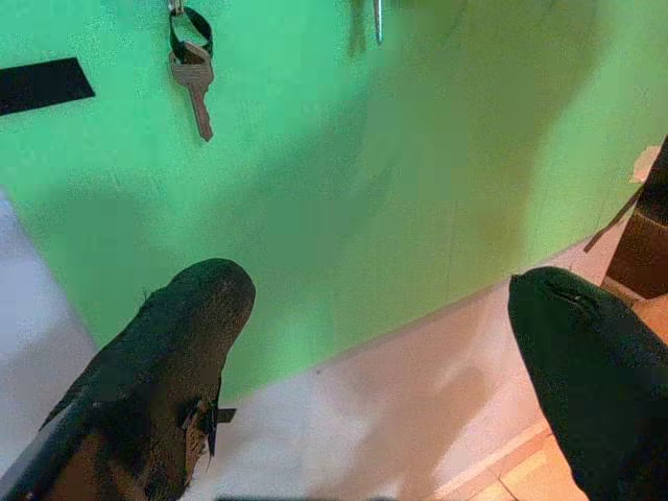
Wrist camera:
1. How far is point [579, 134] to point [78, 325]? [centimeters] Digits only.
42.7
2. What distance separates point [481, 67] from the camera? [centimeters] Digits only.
28.9
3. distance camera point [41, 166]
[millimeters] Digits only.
193
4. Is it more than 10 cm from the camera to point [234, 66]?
yes
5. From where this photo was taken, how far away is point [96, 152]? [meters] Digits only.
0.201
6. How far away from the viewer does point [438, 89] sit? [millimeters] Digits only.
281
